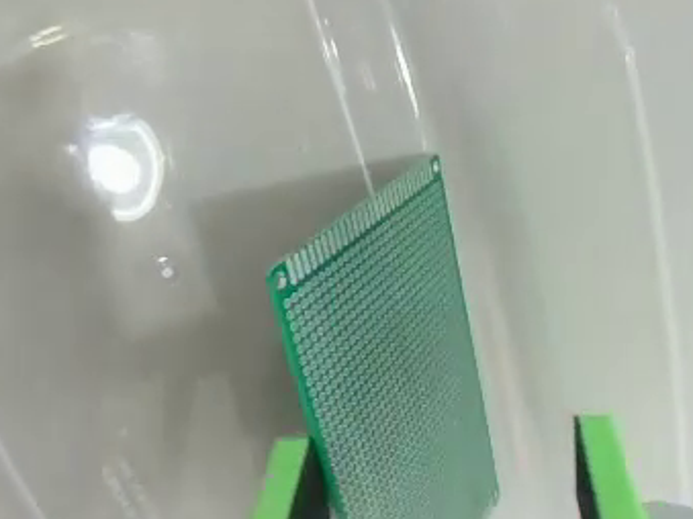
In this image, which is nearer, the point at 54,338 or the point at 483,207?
the point at 54,338

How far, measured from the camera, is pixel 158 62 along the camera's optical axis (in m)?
0.168

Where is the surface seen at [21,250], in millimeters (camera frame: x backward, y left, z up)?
(-165, 77, 2)

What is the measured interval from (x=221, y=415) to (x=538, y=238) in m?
0.103

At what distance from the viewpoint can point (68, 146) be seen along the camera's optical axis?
0.539ft

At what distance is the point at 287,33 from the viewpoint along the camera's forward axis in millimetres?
179

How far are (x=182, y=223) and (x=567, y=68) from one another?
0.327 feet

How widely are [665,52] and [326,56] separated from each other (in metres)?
0.086

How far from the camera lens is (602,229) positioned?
17.9 cm

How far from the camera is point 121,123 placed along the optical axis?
168mm

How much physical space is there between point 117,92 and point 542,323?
0.468 ft

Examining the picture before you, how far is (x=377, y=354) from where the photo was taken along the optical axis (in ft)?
0.542

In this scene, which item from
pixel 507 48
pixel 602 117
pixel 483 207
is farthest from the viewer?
pixel 483 207

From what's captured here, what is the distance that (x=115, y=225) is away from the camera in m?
0.173

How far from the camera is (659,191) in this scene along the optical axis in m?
0.154

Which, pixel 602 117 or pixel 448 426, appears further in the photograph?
pixel 448 426

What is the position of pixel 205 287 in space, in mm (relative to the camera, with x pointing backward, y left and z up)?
(-185, 36, -7)

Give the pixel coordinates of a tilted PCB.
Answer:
(391, 399)
